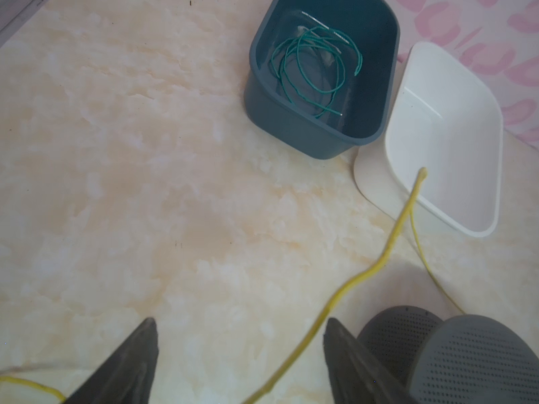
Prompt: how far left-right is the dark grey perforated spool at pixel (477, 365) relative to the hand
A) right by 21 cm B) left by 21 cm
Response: A

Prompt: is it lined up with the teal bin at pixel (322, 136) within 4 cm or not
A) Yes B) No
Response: B

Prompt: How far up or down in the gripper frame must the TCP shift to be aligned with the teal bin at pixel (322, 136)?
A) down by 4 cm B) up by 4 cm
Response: B

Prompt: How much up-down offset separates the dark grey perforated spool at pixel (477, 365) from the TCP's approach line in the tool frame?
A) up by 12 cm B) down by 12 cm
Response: B

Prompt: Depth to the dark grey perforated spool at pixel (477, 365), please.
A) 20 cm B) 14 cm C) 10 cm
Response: A

